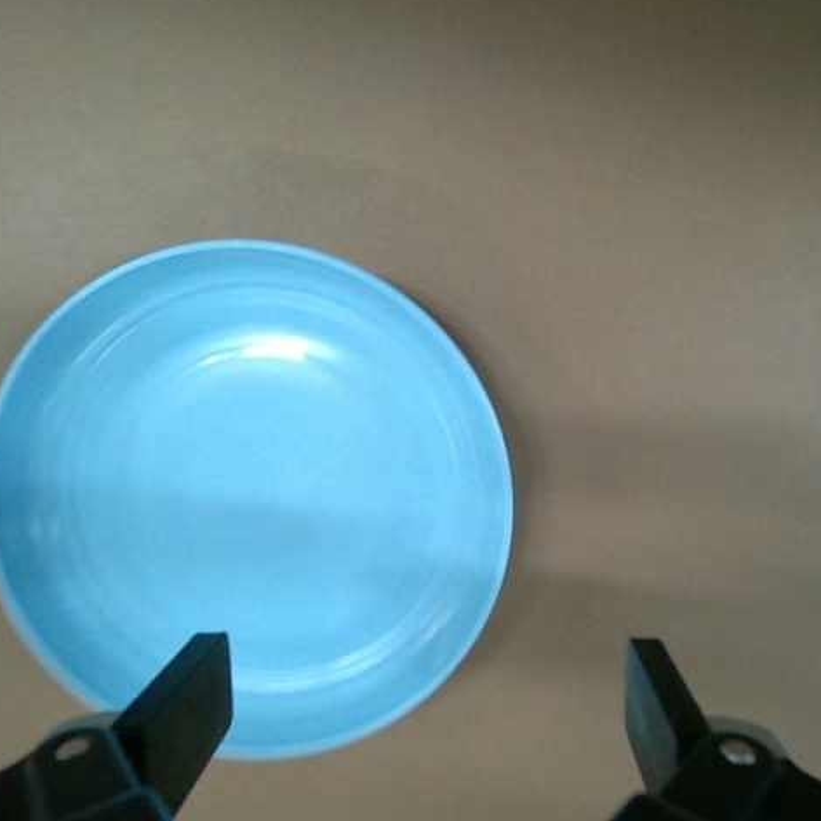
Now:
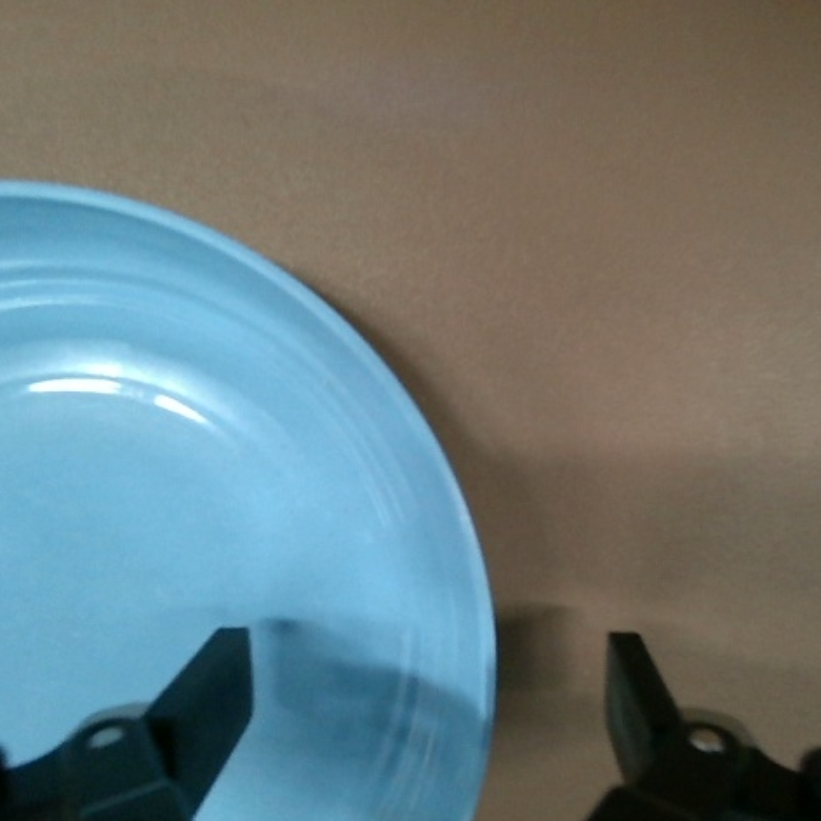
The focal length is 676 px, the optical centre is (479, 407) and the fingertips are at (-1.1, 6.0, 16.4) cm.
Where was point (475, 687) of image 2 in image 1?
[495, 567]
